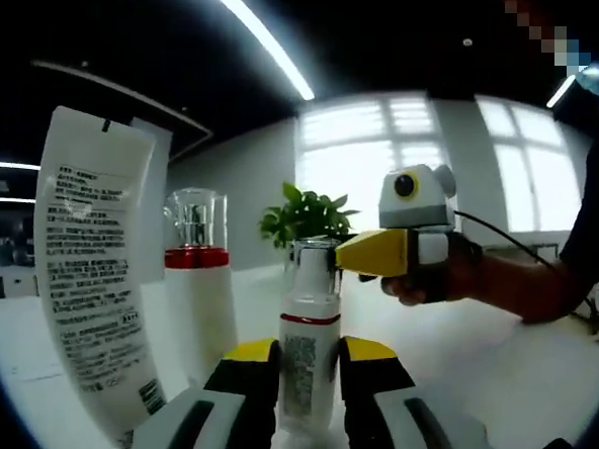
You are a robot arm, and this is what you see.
If you measured straight from the larger red-banded bottle @ column 196, row 289 to the spot at pixel column 214, row 241 with a ruler, what would you get in inches? 1.4 inches
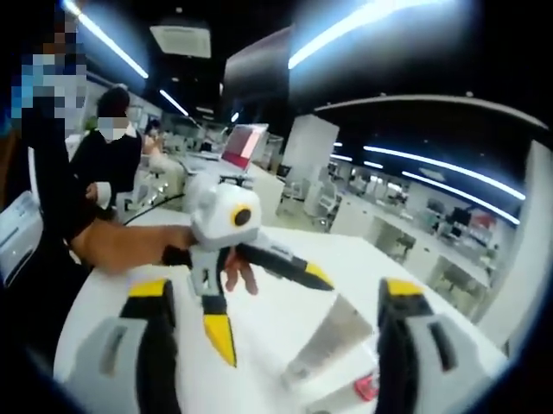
If you measured straight from the spot at pixel column 320, row 247 to the spot at pixel column 151, row 279 with a ruler, what would you get in inches? 25.0 inches
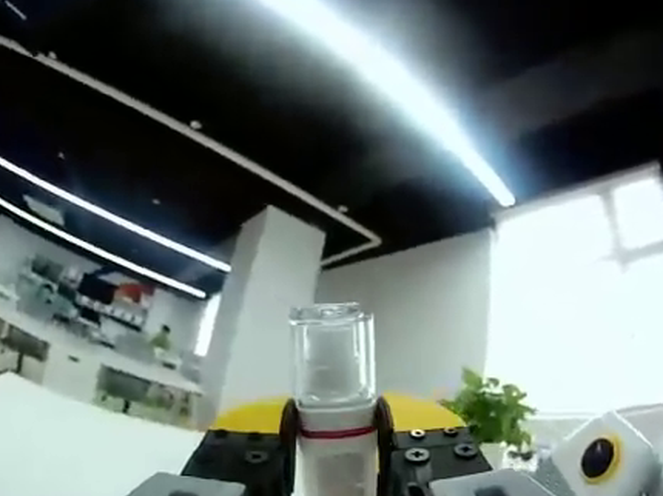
If you measured straight from the spot at pixel column 213, row 279 to the spot at pixel column 279, row 318 with a ruler, what would you get in inches? 96.3 inches
